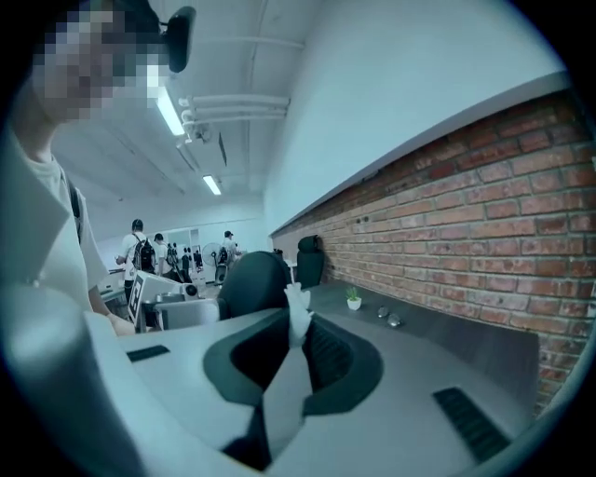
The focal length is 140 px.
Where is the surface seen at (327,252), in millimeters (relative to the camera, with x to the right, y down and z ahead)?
(250, 124, 1296)

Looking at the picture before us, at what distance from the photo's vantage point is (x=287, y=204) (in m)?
1.881

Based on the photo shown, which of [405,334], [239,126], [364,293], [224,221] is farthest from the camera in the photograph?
[224,221]

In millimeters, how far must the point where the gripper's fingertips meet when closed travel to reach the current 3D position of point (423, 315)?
651

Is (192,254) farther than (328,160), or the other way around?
(192,254)

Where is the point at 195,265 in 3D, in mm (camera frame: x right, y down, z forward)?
(-3592, 893, 4062)

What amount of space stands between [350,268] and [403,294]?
437 mm

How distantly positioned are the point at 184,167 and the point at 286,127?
3084 millimetres

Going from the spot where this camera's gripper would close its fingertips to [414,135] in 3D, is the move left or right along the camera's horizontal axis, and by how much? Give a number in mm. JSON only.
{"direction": "right", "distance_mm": 388}

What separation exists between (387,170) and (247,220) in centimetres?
473.2

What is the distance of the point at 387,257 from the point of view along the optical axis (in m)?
0.671

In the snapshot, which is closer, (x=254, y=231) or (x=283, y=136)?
(x=283, y=136)

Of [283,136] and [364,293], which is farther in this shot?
[283,136]

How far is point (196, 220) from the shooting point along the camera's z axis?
416.0 cm

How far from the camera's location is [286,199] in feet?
6.259

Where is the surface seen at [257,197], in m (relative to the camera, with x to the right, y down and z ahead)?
(-1.565, -1.515, 4.831)

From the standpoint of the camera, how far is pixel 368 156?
1.766ft

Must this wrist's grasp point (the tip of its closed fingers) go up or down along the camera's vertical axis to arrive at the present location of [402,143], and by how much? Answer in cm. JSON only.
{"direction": "up", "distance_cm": 39.9}

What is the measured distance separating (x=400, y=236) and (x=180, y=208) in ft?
19.266

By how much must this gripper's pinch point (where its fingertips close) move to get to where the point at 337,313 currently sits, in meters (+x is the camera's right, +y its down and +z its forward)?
(0.185, 0.304, 0.513)

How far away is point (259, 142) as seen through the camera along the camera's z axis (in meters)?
2.370

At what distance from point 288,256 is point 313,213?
1.570 m

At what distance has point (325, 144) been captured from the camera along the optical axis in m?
0.829

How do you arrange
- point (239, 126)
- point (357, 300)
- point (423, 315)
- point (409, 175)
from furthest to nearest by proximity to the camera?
point (239, 126)
point (357, 300)
point (409, 175)
point (423, 315)

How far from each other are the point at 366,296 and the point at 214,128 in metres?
2.931

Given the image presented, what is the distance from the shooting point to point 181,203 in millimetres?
3954

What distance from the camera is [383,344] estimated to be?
0.358 metres
